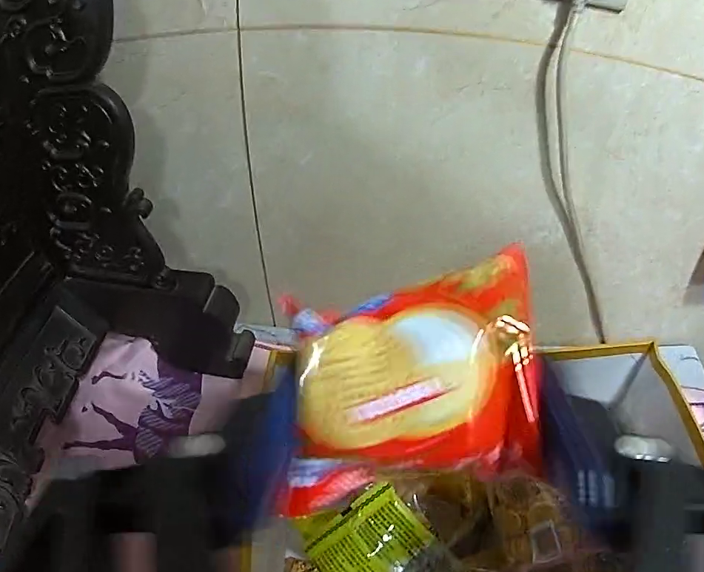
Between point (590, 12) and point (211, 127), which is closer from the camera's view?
point (590, 12)

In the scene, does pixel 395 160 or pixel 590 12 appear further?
pixel 395 160

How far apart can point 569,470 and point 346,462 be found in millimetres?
48

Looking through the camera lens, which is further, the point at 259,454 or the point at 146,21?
the point at 146,21

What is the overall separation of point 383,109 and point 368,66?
0.038 meters

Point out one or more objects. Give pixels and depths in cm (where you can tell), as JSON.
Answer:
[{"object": "red biscuit packet", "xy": [411, 379], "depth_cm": 9.7}, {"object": "plugged cable", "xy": [557, 141]}, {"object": "open yellow box", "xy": [677, 408], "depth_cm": 28.5}]

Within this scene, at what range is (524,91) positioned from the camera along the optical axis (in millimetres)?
316

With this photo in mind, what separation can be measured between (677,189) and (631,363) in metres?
0.173

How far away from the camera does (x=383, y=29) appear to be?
0.301m

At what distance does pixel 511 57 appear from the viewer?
299 millimetres

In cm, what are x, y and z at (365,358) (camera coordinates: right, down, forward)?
(0.3, 1.6, 10.2)

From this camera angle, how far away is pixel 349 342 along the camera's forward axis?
10.5 centimetres

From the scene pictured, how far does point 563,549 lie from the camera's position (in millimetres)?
263

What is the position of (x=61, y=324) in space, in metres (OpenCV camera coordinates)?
(-0.300, 0.046, 0.398)

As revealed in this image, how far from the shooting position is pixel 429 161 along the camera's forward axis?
37.0cm

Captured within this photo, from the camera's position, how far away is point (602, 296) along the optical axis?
441 mm

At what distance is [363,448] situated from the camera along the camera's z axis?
0.095 meters

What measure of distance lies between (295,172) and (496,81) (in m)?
0.189
